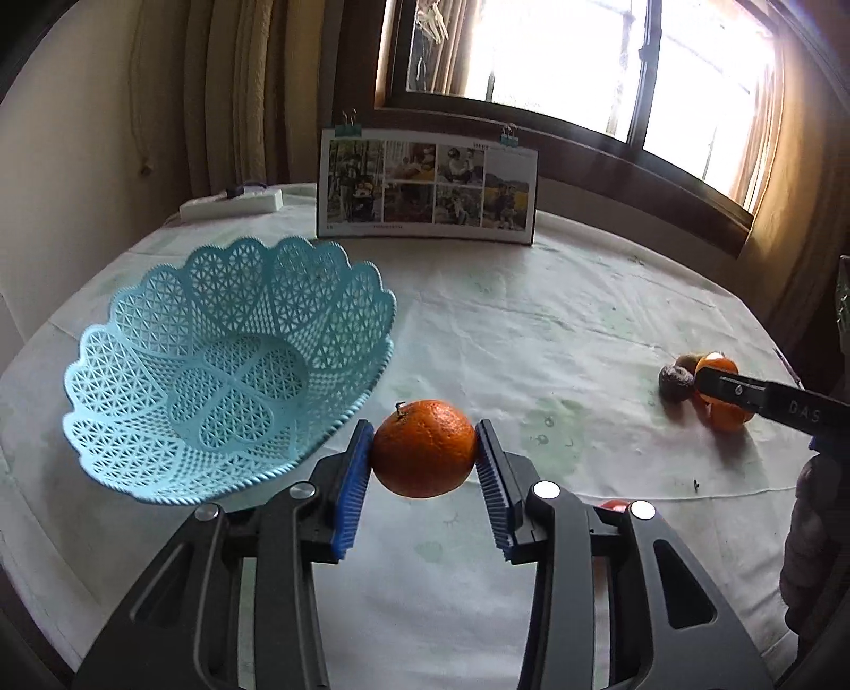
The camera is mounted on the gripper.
Suppose a leash fixed at the camera lets a toy go as far as the white power strip at most. Could the toy get to the orange at (423, 449)? Answer in JSON.
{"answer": "yes"}
If this photo were converted to a disparity image with closer points shown lighter, which would be lighter, the white power strip or the orange at (423, 449)? Answer in JSON.
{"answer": "the orange"}
From the camera's view, to catch the orange at (423, 449) before it topples sideways into the white power strip, put the support on its right or left side? Answer in JSON.
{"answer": "left"}
Split the photo with one vertical cut so the orange at (423, 449) and the white power strip land in different parts: is the orange at (423, 449) in the right or left part? Answer in JSON.
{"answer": "right"}
Which is safer from a crop that removes the top part of the photo, the white power strip or the orange at (423, 449)? Answer in JSON.
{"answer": "the orange"}
Would swinging the camera left bring the light blue lattice basket at (219, 372) closer to the middle of the image? Answer in JSON.
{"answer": "yes"}
